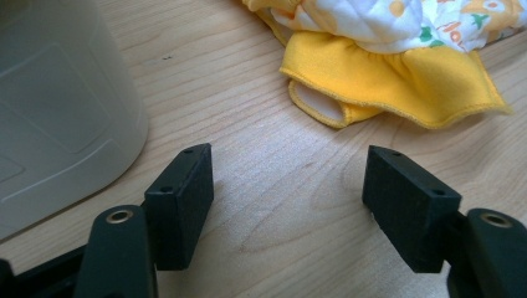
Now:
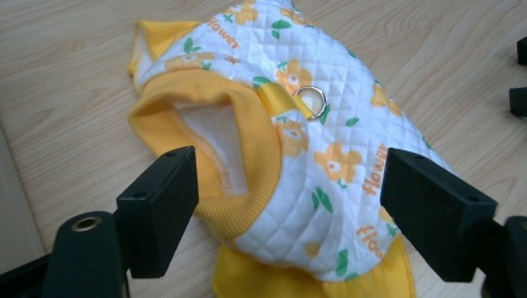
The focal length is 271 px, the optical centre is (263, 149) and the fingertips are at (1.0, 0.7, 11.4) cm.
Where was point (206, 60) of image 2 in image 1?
out of view
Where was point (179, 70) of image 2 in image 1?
out of view
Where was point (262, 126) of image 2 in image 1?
out of view
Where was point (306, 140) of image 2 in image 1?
out of view
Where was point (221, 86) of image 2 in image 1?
out of view
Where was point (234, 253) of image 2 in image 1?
[306, 35]
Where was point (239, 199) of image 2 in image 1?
out of view
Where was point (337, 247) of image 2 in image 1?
[420, 21]
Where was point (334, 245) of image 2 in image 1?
[418, 15]
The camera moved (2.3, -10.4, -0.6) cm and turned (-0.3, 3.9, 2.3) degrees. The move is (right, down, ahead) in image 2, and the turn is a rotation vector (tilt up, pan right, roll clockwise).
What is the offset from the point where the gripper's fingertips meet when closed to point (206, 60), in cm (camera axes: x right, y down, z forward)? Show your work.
Same point in image 1: out of view, so can't triangulate
Estimated depth ≈ 15.8 cm
Right of the camera = (x - centre x) × depth / focal length = (206 - 263) × 15.8 / 271 = -3.3 cm
Down from the camera = (y - centre y) × depth / focal length = (60 - 149) × 15.8 / 271 = -5.2 cm
From the fingertips = (right, down, depth) - fingertips = (-3.3, -5.2, 15.8) - (1.0, 0.7, 11.4) = (-4.3, -5.9, 4.4) cm
If I closed now, would that point be between the fingertips? no
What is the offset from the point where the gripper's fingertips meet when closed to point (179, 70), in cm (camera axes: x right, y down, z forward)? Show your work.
Same point in image 1: out of view, so can't triangulate
Estimated depth ≈ 15.9 cm
Right of the camera = (x - centre x) × depth / focal length = (179 - 263) × 15.9 / 271 = -4.9 cm
Down from the camera = (y - centre y) × depth / focal length = (70 - 149) × 15.9 / 271 = -4.6 cm
From the fingertips = (right, down, depth) - fingertips = (-4.9, -4.6, 15.9) - (1.0, 0.7, 11.4) = (-5.9, -5.3, 4.5) cm
If I closed now, would that point be between the fingertips? no
